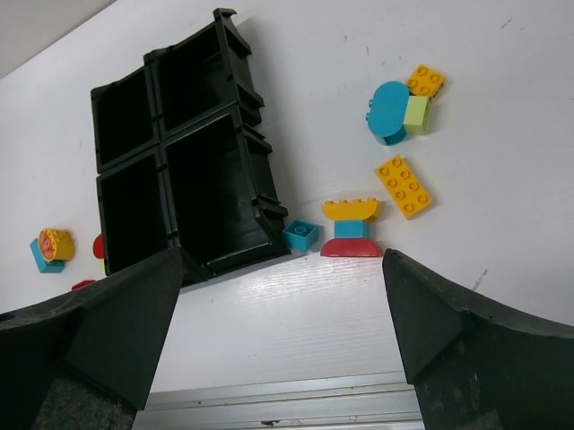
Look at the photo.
**Question:** I need to know whether the cyan lego at (300, 235) is too wide for fingers that open to 7 centimetres. Is it? (yes/no)
**Answer:** No

**Question:** The spot occupied by the yellow curved brick at (357, 210) is where the cyan lego at (300, 235) needs to end up; what move in the camera's left/right, up/down and forward/back directions gets it there? Use cm. No need to be exact.
**Answer:** right 6, up 3, back 3

